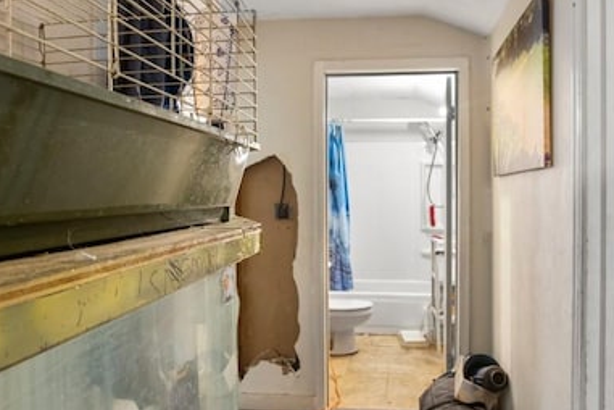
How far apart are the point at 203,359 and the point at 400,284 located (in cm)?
385

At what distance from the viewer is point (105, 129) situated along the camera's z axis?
55 centimetres

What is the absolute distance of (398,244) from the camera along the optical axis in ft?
15.6

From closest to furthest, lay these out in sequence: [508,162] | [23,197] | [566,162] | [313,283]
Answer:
[23,197] → [566,162] → [508,162] → [313,283]

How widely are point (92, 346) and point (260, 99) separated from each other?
2114 millimetres

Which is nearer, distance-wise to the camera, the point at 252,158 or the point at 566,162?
the point at 566,162

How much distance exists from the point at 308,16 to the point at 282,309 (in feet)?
5.38

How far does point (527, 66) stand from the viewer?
1665mm

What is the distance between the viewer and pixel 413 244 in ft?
15.5

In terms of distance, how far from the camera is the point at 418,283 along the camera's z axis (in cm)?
466

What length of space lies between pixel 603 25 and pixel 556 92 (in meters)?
0.26

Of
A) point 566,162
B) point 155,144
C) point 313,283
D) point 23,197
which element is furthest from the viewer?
point 313,283

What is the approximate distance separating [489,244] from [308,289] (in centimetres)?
103

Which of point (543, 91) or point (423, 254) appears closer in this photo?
point (543, 91)

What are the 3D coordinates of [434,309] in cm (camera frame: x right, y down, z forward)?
(106, 86, 383)

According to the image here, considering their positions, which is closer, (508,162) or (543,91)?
(543,91)

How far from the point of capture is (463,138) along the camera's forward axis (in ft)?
8.36

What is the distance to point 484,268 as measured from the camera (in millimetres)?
2531

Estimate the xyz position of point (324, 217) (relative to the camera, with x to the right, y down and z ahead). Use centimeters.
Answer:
(11, 7, 264)

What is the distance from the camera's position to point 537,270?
5.43ft

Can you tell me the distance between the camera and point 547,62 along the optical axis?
4.87 feet

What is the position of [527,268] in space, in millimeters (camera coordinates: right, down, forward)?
(864, 248, 1778)

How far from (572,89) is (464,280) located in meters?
1.46
